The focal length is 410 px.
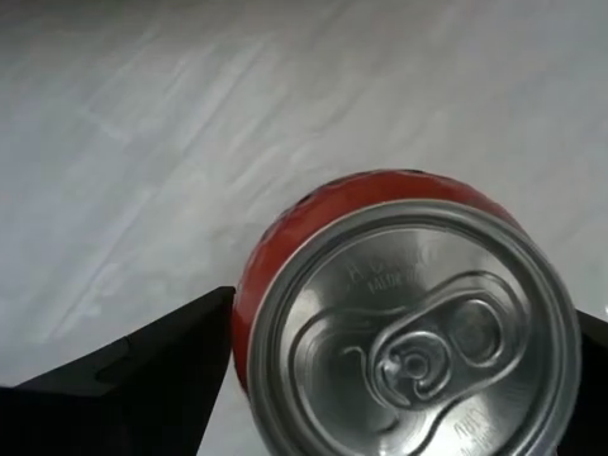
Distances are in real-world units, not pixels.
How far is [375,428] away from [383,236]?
0.033 m

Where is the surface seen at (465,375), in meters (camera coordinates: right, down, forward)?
(0.028, 0.026, 0.069)

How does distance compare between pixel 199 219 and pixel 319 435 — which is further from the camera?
pixel 199 219

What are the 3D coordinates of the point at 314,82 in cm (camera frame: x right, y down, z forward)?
(0.5, -6.4, 18.0)

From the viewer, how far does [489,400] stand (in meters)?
0.069

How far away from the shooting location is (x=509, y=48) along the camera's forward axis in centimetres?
17.8

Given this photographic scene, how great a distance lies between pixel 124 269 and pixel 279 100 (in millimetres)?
102

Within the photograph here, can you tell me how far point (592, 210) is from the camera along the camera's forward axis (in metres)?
0.182

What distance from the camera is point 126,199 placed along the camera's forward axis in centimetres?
18.5

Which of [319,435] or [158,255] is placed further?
[158,255]

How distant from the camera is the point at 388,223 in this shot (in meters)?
0.070

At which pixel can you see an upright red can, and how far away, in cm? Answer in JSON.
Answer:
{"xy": [407, 342], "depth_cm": 6.9}

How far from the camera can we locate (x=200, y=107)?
0.597 ft

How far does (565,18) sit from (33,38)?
23.3cm

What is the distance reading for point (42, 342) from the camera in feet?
0.622

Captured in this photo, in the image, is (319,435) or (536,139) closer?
(319,435)

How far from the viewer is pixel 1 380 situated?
0.626ft

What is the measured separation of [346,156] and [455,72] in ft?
0.201
